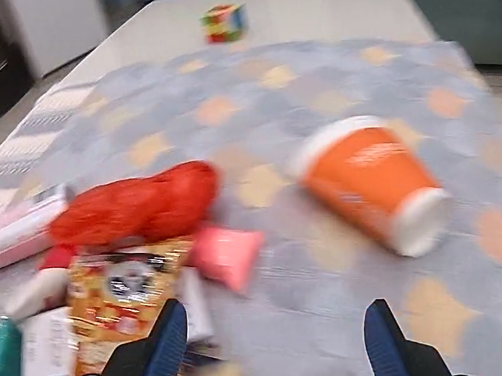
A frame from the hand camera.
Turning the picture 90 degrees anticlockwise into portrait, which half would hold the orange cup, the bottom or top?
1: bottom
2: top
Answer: 2
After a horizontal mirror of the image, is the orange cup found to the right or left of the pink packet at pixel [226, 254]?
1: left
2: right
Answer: 1
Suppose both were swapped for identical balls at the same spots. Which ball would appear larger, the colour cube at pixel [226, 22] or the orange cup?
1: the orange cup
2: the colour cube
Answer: 1
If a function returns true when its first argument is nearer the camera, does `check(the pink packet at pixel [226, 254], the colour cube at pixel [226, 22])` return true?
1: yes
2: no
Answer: 1
